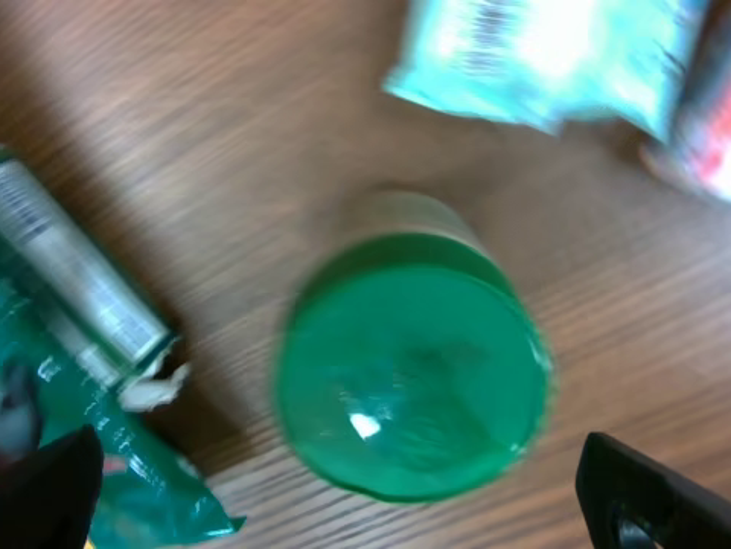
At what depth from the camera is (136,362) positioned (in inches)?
7.02

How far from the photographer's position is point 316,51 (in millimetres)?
164

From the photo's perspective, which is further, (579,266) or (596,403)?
(596,403)

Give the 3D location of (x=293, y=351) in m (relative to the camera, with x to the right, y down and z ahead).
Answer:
(-0.016, 0.017, 0.106)

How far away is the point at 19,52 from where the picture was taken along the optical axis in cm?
16.3

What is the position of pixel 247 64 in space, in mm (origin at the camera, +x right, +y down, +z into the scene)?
(-40, -71, 165)

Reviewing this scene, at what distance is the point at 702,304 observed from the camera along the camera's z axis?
19.8 cm

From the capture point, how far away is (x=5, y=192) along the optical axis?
161mm

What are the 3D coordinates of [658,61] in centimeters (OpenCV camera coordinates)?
(8.0, -5.8, 13.9)

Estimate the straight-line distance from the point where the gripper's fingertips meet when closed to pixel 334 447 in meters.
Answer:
0.017

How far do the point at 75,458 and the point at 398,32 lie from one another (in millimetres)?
150

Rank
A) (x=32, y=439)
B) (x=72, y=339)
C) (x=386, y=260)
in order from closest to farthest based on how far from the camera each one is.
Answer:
(x=386, y=260), (x=72, y=339), (x=32, y=439)

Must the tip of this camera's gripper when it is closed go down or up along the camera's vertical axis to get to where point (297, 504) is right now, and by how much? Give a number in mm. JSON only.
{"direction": "down", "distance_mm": 75}

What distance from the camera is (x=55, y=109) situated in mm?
170

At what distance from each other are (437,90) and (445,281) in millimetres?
79

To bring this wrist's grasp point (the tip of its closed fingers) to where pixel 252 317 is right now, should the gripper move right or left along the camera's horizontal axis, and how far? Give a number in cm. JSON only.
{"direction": "left", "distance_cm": 4.1}

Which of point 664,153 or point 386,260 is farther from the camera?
point 664,153

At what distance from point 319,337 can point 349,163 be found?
0.091 metres

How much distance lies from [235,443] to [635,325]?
177mm

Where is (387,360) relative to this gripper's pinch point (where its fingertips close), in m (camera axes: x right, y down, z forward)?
(0.010, -0.017, 0.010)

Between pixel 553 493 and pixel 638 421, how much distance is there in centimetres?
5.1

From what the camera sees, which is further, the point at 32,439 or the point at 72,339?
the point at 32,439

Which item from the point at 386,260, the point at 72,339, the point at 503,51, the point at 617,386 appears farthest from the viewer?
the point at 617,386

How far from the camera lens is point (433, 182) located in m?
0.180

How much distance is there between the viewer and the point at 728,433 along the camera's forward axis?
22.0cm

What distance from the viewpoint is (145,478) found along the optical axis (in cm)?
18.3

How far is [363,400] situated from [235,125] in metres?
0.113
